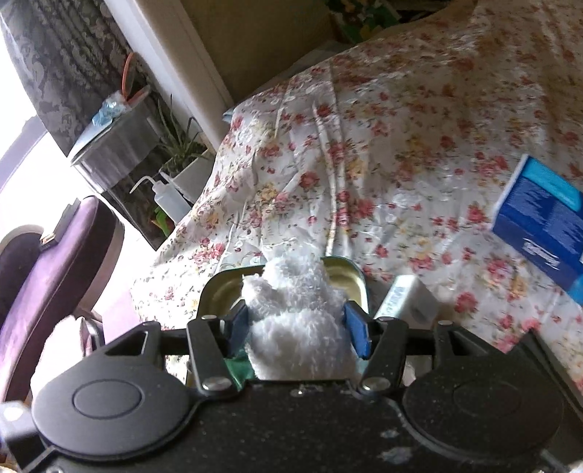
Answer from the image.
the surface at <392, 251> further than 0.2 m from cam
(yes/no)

yes

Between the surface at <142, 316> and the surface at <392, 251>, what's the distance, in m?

0.410

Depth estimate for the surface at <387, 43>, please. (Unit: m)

0.419

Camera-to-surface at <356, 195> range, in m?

0.346

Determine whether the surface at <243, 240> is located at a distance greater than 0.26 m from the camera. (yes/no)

yes

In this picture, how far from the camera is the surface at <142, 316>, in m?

0.402

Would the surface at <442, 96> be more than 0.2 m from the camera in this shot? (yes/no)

yes

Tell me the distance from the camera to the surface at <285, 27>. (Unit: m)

0.452

